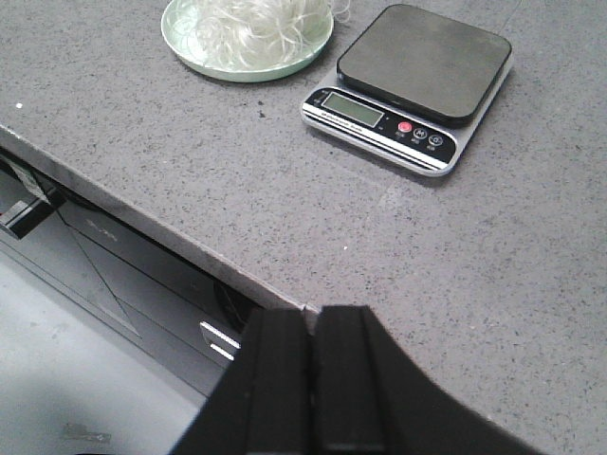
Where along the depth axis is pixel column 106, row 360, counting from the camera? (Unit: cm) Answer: Pixel column 106, row 360 is at a depth of 108.7 cm.
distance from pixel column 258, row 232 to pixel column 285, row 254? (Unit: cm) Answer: The segment joining pixel column 258, row 232 and pixel column 285, row 254 has a length of 2.9 cm.
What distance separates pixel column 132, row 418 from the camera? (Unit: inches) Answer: The z-distance from the camera to pixel column 132, row 418 is 40.0 in.
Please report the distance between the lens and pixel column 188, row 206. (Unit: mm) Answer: The estimated depth of pixel column 188, row 206 from the camera is 384 mm.
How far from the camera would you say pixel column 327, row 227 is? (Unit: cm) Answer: The estimated depth of pixel column 327, row 227 from the camera is 37.5 cm.
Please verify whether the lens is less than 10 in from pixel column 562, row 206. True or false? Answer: False.
